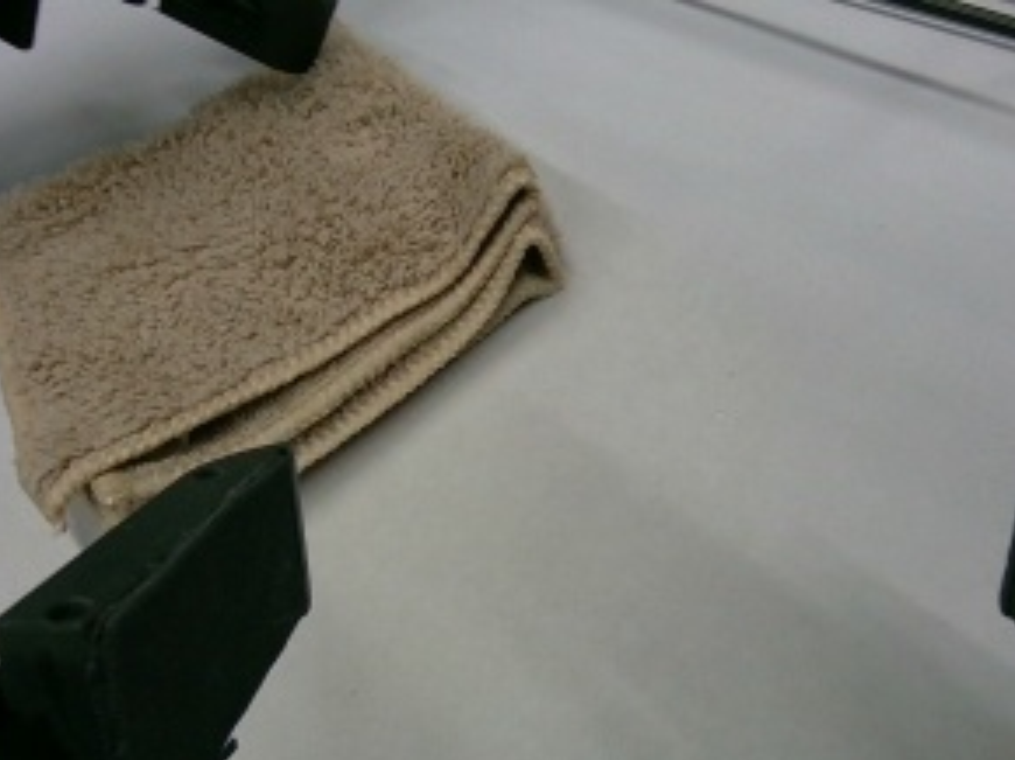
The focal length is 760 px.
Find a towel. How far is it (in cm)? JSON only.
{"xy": [243, 264], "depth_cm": 18.2}
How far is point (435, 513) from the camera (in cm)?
15.4
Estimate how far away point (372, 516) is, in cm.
15.6
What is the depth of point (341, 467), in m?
0.164
